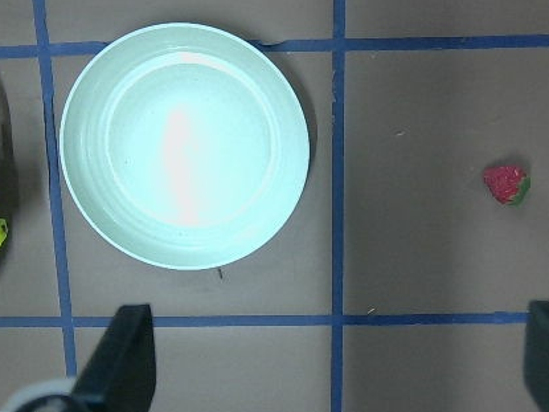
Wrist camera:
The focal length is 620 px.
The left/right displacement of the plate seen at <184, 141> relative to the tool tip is 109 millimeters to the left.
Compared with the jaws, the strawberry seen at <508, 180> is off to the right.
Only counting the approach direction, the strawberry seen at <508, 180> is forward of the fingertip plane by 333 millimeters.
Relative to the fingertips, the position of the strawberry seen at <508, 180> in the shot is higher.
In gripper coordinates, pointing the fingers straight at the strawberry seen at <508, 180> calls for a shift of 151 millimeters to the right and 42 millimeters down.
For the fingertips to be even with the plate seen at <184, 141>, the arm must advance 349 millimeters.
